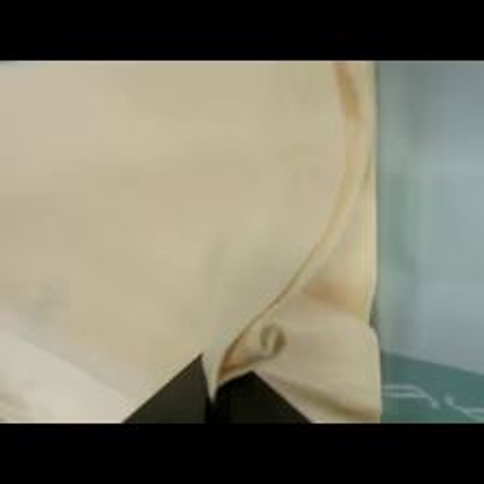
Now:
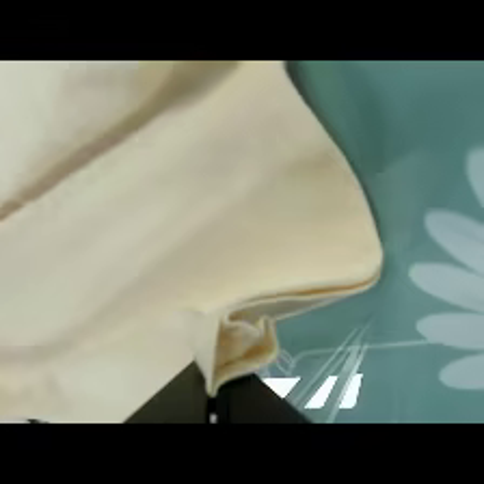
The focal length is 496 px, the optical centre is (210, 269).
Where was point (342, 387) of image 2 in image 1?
out of view
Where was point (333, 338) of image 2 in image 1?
out of view
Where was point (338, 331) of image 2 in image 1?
out of view
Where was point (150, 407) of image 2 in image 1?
on the gripper
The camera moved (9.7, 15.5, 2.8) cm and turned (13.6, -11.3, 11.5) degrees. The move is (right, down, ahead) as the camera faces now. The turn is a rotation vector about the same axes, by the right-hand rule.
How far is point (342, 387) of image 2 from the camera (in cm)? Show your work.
Same point in image 1: out of view, so can't triangulate
Depth by eye ≈ 22.4 cm
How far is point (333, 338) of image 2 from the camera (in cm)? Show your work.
Same point in image 1: out of view, so can't triangulate
Depth by eye ≈ 21.1 cm
